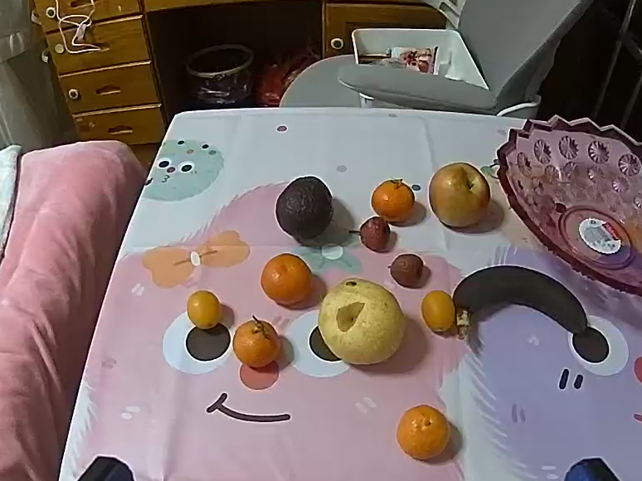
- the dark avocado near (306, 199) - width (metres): 0.059
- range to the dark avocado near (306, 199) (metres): 0.480
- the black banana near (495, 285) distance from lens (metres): 0.460
